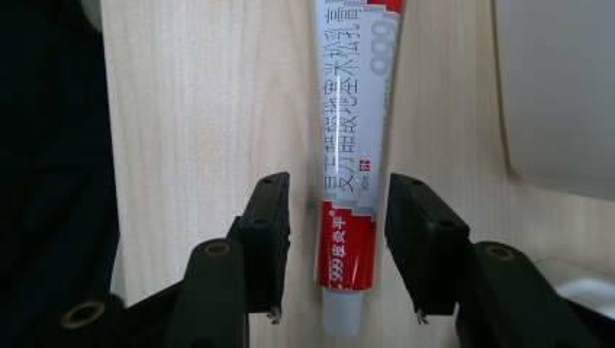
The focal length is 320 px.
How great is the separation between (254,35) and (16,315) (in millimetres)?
228

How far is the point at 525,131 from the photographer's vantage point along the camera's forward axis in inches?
4.19

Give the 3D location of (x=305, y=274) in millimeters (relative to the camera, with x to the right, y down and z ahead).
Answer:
(-1, 41, 129)

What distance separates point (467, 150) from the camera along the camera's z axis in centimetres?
12.5

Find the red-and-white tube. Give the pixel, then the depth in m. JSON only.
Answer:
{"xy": [353, 145], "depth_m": 0.110}

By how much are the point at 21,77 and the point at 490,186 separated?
244 mm

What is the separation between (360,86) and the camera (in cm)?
11.1

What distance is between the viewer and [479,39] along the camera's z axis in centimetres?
12.2

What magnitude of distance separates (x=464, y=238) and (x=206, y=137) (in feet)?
0.33

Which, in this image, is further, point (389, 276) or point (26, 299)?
point (26, 299)

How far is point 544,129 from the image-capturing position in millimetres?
97

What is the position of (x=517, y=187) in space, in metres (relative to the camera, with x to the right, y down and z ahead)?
(0.084, 0.006, 0.125)

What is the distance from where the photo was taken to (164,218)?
0.13m

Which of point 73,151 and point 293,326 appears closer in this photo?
point 293,326

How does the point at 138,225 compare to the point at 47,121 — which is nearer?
the point at 138,225

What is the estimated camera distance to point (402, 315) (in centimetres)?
12.9

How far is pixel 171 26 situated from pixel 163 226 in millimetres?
81

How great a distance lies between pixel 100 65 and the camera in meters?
0.19
